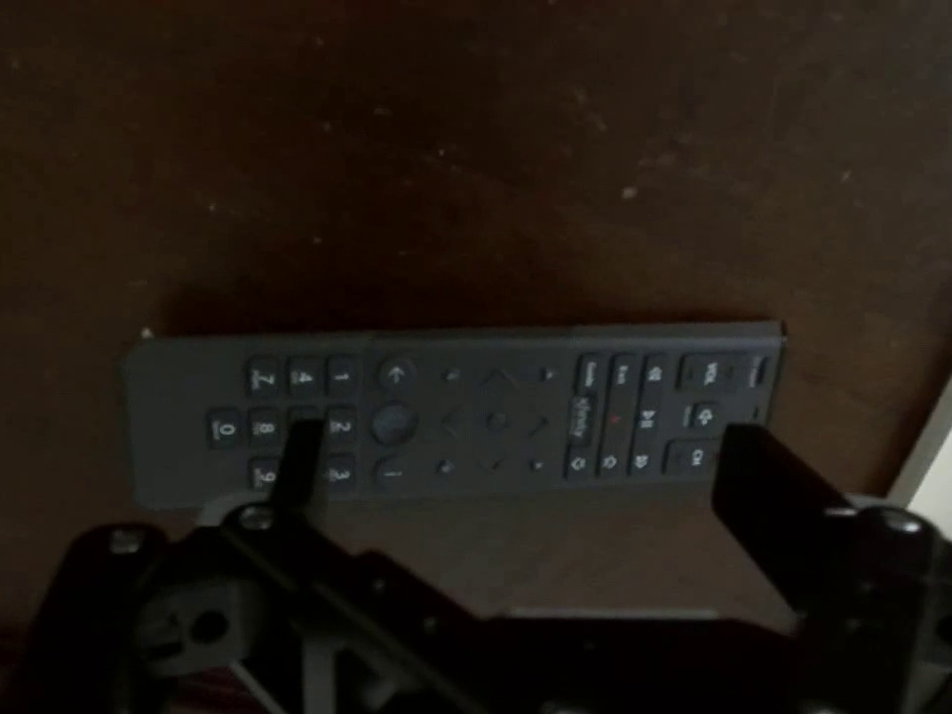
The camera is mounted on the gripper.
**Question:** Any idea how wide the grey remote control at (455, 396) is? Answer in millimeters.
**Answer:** 44

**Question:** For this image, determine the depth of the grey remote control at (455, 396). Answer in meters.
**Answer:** 0.182

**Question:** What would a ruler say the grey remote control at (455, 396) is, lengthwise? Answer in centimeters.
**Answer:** 16.7

